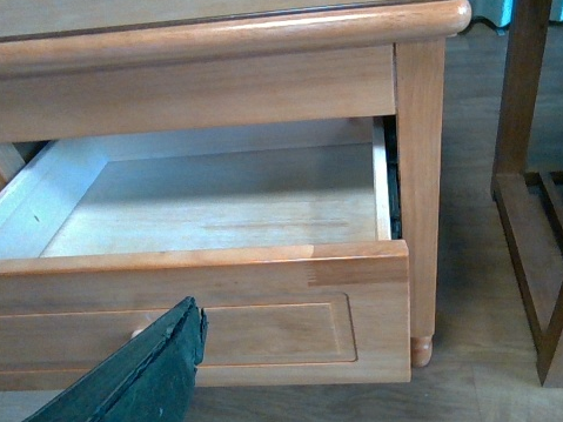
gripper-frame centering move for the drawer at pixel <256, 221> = left 10 centimeters and down 18 centimeters
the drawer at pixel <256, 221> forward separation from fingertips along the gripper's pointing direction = 32 centimeters
